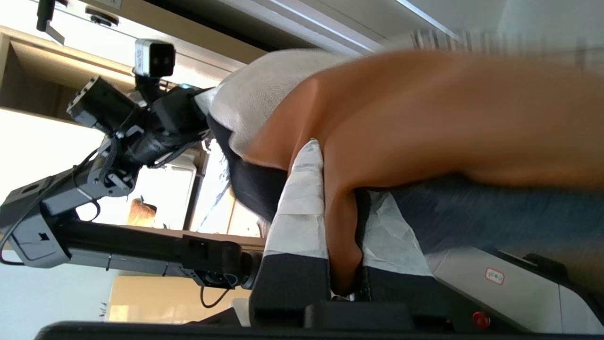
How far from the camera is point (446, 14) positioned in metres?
0.711

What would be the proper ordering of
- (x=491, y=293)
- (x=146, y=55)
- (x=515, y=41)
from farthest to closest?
1. (x=515, y=41)
2. (x=491, y=293)
3. (x=146, y=55)

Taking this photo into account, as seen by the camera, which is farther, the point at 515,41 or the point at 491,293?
the point at 515,41

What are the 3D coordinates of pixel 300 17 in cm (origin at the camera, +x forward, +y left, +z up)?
(62.0, 0.6, 31.4)

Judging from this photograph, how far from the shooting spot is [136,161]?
16.97 inches

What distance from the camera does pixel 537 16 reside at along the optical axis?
712 millimetres

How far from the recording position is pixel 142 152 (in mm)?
406

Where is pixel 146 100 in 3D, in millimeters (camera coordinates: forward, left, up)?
(405, 211, 94)

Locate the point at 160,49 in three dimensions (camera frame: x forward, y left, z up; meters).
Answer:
(0.377, 0.178, 0.151)

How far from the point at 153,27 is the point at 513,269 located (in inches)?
31.15

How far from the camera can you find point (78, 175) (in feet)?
1.481

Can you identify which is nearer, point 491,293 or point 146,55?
point 146,55

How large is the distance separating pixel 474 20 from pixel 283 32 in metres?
0.480

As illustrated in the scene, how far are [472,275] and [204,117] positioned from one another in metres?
0.544

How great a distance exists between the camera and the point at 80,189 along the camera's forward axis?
0.450 m

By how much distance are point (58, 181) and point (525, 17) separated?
3.396 ft

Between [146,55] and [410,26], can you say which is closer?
[146,55]

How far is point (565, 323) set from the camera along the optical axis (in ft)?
1.421

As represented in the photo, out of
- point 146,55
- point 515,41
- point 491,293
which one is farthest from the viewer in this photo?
point 515,41

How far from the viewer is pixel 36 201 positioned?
456 mm

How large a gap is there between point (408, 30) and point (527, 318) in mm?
611

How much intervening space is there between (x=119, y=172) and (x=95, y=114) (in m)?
0.096

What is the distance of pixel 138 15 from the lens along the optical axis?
0.578 metres
